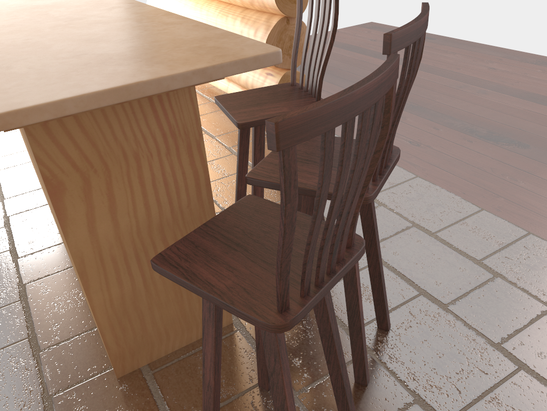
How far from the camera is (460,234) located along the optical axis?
2605 millimetres

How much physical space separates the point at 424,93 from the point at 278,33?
1665 millimetres

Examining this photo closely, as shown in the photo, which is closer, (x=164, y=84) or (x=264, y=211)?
(x=164, y=84)

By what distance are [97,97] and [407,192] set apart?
2300mm

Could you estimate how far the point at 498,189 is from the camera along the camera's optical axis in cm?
297

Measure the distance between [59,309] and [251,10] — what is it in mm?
2850

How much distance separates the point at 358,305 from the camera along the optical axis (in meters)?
1.67

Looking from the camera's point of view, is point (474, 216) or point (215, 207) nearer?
point (474, 216)

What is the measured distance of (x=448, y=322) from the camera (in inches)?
81.7

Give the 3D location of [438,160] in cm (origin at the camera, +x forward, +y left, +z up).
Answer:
(335, -117, 32)

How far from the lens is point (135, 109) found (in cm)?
151

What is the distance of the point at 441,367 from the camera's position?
1.88 meters

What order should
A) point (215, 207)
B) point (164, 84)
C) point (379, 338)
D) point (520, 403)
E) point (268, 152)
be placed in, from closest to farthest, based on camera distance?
1. point (164, 84)
2. point (520, 403)
3. point (379, 338)
4. point (215, 207)
5. point (268, 152)

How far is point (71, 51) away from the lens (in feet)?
4.80

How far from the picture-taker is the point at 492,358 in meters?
1.90

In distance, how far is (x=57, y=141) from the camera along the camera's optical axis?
143 cm

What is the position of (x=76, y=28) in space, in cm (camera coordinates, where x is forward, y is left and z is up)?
(179, 74, 67)

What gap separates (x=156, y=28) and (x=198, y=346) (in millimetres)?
1301

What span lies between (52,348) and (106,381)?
0.36 meters

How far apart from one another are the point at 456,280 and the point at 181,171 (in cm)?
144

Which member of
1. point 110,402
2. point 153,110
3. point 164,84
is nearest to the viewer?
point 164,84

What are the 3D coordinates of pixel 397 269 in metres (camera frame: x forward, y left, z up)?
(2.40, -0.63, -0.32)

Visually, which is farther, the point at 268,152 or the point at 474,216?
the point at 268,152
